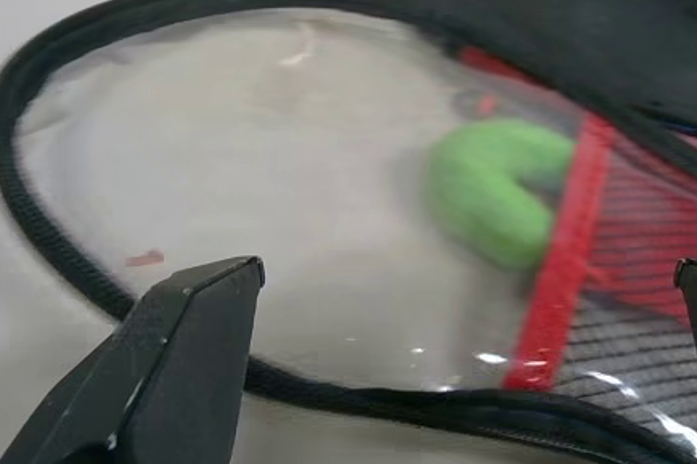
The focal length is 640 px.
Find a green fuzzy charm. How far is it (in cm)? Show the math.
Pixel: (482, 169)
Edge pixels: (429, 171), (541, 201)
Size in the image = sqrt((541 - 429)^2 + (201 - 171)^2) = 116 px
Physical size: about 3.6 cm
Depth = focal length * physical size / size in the image = 640 * 3.6 / 116 = 19.9 cm
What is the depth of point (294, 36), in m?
0.240
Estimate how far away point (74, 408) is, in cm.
6.1
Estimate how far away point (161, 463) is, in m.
0.065
